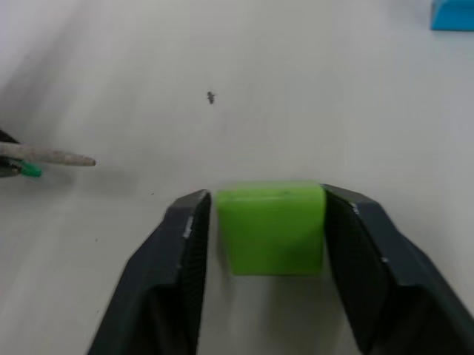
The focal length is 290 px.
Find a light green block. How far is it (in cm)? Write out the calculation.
Position in the image: (272, 225)
Endpoints: (220, 228), (324, 228)
Apparent size = 324 − 220 = 104 px
Actual size ≈ 3.0 cm
Depth = focal length × actual size / apparent size = 290 × 3.0 / 104 = 8.4 cm
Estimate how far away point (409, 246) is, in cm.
6.2
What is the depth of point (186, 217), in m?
0.073
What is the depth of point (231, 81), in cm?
13.4
